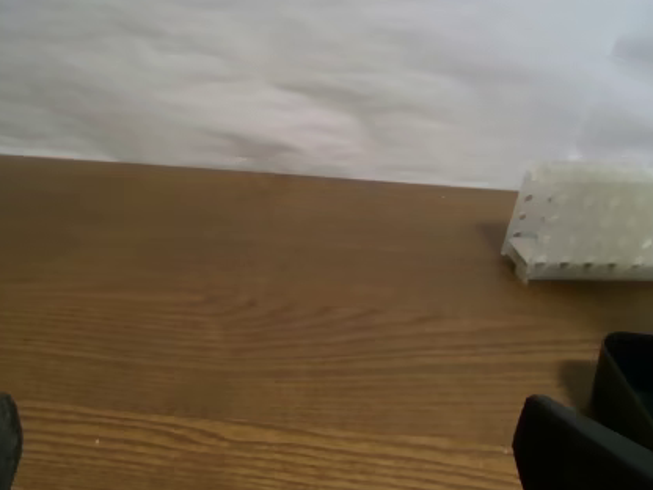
### Looking at this frame, how far are the fingertips from the white perforated rack at (620,228)?
~44.7 cm

